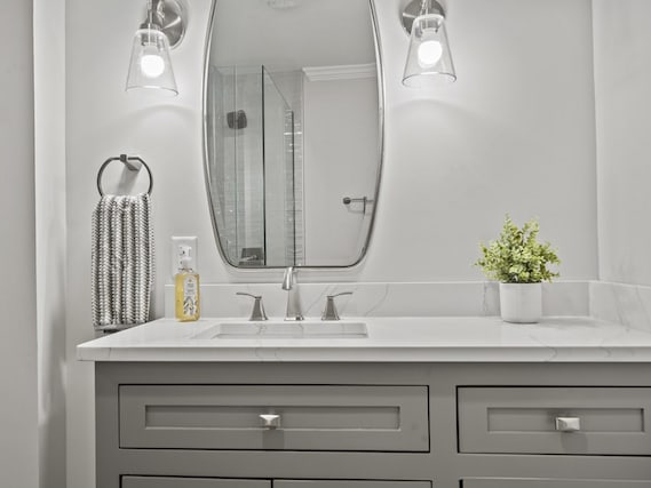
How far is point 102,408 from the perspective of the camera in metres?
1.13

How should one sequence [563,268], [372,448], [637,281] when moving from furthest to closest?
[563,268] → [637,281] → [372,448]

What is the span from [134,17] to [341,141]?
2.51 feet

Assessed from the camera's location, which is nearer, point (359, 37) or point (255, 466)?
point (255, 466)

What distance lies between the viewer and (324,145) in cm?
159

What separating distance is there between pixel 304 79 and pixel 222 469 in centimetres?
108

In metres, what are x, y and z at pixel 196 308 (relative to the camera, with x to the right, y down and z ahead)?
(-0.37, 0.18, 1.54)

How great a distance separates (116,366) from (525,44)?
1401mm

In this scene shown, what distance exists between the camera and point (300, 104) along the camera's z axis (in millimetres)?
1598

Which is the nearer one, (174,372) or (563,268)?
(174,372)

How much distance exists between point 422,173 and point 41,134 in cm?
111

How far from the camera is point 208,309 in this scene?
5.32 feet

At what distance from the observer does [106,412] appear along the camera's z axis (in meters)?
1.12

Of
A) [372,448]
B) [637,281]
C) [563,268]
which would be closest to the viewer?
[372,448]

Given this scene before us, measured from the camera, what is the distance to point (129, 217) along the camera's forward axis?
155 cm

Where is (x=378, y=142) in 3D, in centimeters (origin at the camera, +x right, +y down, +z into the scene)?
(15, -30, 160)

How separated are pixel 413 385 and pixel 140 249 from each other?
890 mm

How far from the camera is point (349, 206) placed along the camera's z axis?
159 centimetres

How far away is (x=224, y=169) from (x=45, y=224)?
1.76 ft

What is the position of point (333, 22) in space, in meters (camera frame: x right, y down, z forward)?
(0.02, -0.66, 1.62)

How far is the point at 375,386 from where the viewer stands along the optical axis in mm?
1090

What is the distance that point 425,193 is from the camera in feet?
5.25
